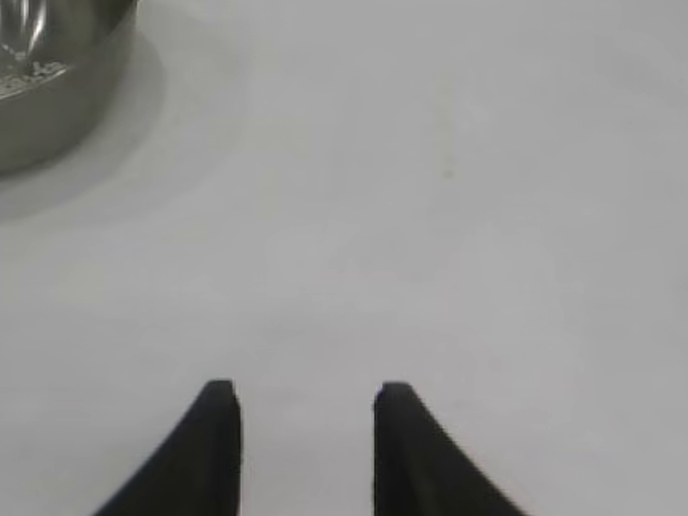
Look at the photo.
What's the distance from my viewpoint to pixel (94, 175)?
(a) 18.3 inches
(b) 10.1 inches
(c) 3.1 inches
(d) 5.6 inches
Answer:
(a)
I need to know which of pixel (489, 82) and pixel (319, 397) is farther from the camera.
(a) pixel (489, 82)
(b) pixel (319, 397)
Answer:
(a)
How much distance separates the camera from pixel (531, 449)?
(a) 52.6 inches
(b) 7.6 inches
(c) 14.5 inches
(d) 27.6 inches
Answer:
(c)
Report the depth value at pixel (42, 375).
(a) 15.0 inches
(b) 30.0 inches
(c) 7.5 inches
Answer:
(a)
